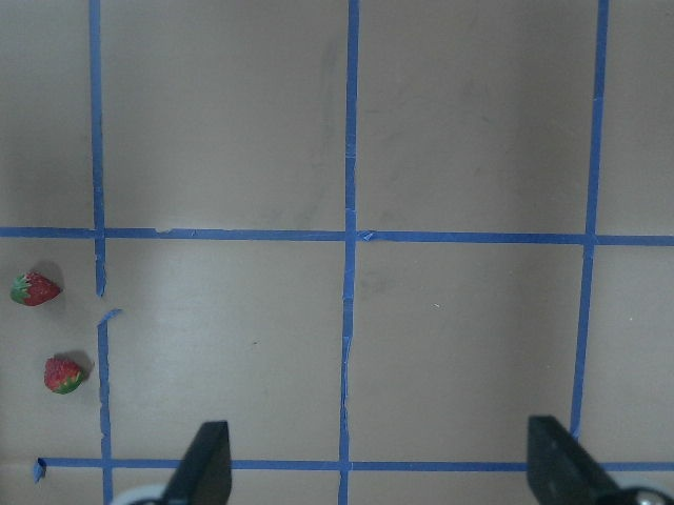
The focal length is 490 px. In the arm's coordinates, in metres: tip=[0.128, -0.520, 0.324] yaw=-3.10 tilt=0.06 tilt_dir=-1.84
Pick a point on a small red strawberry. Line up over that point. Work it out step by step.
Small red strawberry: pixel (34, 289)
Where the gripper would land: (348, 298)
Gap right in the image ~ -0.293 m
Gap up in the image ~ 0.018 m
Image right, in the arm's axes = (cos(yaw), sin(yaw)) = (cos(-3.10), sin(-3.10)) = (-0.999, -0.042)
Image up, in the arm's axes = (-sin(yaw), cos(yaw)) = (0.042, -0.999)
Move = gap right * image right + gap up * image up = -0.293 * (-0.999, -0.042) + 0.018 * (0.042, -0.999) = (0.293, -0.006) m
Goal = tip + move = (0.128, -0.520) + (0.293, -0.006) = (0.421, -0.526) m
Length of the move = sqrt(0.293**2 + (-0.006)**2) = 0.293 m
Lined up before moving (within 0.02 m)? 0.293 >= 0.02, so no
